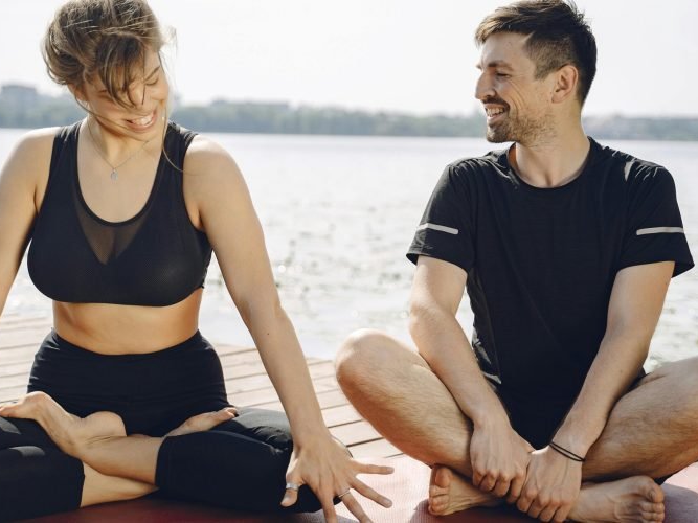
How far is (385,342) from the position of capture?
2.34 metres

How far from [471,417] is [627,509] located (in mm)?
373

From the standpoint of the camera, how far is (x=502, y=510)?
7.81 feet

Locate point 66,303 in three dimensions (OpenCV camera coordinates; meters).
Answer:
(-0.61, 0.09, 2.37)

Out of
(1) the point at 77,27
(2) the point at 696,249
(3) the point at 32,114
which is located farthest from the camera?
(3) the point at 32,114

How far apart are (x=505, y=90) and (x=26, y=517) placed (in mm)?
1394

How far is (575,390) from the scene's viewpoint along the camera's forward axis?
2461 millimetres

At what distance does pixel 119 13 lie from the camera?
2167mm

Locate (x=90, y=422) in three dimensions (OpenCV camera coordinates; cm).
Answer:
(-54, 34, 230)

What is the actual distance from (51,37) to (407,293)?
5.45 metres

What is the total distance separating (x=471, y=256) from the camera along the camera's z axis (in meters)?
2.46

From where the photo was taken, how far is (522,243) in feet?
7.95

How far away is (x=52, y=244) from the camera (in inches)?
89.8

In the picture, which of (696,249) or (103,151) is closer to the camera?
(103,151)

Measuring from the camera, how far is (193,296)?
7.86ft

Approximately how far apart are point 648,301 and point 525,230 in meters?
0.31

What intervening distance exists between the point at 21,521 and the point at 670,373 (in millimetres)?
1382

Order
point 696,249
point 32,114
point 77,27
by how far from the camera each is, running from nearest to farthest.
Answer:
point 77,27 < point 696,249 < point 32,114

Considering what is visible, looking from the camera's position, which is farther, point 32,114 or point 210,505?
point 32,114

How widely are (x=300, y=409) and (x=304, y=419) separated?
0.08 feet

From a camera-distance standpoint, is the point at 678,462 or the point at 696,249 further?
the point at 696,249

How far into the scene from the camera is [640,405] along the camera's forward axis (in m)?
2.27

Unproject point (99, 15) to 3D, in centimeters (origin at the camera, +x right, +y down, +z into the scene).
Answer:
(-49, -49, 216)
